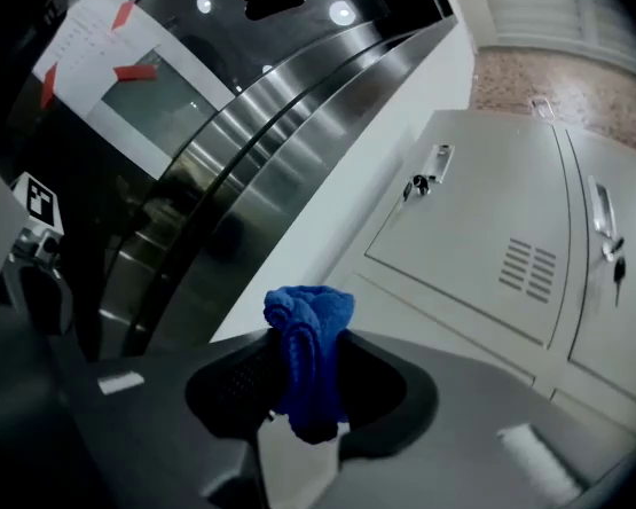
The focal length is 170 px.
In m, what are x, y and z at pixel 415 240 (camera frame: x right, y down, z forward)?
(0.137, -0.019, 0.226)

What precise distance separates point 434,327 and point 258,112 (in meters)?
0.491

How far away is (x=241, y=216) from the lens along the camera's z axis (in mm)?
177

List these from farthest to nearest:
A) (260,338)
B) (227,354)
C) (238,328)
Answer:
(238,328) > (260,338) > (227,354)

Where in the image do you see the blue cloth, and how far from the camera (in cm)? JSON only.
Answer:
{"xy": [309, 320], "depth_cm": 8.5}

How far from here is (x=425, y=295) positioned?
0.186 m

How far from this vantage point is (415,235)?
229 millimetres

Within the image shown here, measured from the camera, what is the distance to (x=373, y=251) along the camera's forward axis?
0.841 ft

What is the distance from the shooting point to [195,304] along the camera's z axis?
17.4 cm

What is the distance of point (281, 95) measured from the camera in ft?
1.017

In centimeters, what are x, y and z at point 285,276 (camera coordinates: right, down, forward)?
(-5.5, 3.9, 29.3)

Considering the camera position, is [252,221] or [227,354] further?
[252,221]

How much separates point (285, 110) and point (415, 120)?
345 mm

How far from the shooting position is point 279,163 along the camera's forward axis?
181 millimetres

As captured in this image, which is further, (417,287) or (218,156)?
(218,156)

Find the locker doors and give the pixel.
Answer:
(480, 242)

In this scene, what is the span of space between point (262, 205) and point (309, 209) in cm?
10.8

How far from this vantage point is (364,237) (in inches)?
10.94

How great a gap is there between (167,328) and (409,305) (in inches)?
11.47
